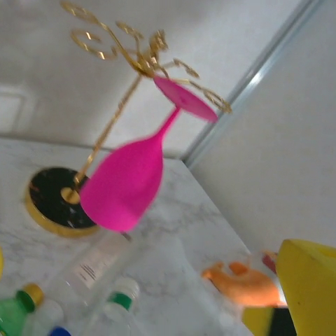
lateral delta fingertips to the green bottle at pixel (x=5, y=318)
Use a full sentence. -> With respect to the gripper tips, the lateral displacement of the green bottle at pixel (x=5, y=318) is 0.14 m left.
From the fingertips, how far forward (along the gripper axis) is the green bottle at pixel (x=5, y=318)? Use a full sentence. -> Only counting the approach direction, the green bottle at pixel (x=5, y=318) is forward of the fingertip plane by 0.10 m.
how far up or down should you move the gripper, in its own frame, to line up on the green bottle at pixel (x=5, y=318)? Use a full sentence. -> In the end effector's frame, the green bottle at pixel (x=5, y=318)'s up/down displacement from the approach line is 0.20 m down.
